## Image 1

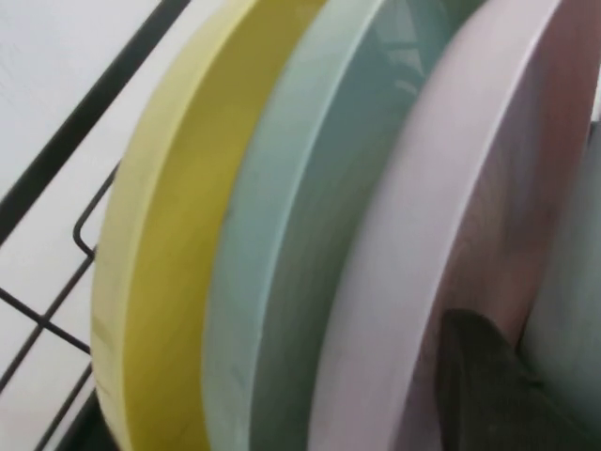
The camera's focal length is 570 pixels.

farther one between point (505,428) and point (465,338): point (465,338)
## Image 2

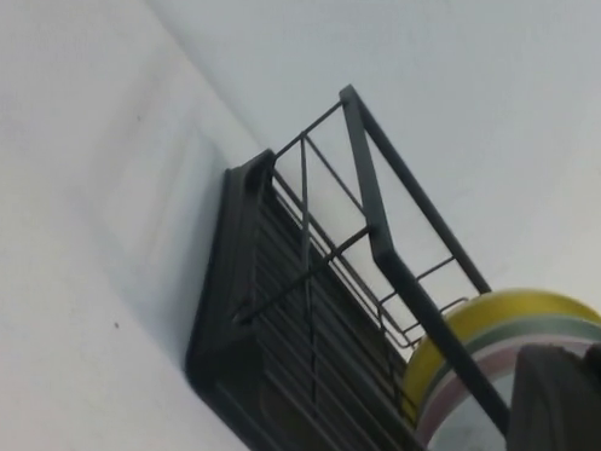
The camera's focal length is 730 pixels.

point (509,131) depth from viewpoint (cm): 77.7
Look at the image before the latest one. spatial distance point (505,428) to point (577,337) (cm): 3.7
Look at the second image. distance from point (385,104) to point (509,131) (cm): 13.4
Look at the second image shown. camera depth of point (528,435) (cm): 10.7
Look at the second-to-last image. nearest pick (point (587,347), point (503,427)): point (503,427)
